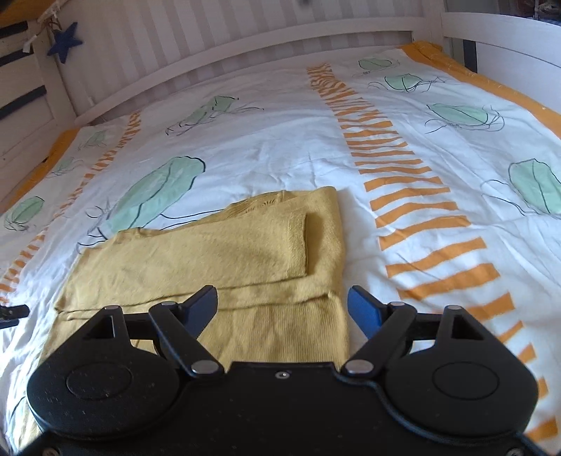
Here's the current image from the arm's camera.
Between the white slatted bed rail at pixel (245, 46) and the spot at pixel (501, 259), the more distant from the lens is the white slatted bed rail at pixel (245, 46).
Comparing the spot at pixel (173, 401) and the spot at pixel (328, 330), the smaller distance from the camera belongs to the spot at pixel (173, 401).
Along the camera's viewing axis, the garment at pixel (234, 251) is 26.3 cm out.
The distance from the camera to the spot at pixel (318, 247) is 24.1 cm.
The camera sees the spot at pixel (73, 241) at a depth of 43.4 cm.
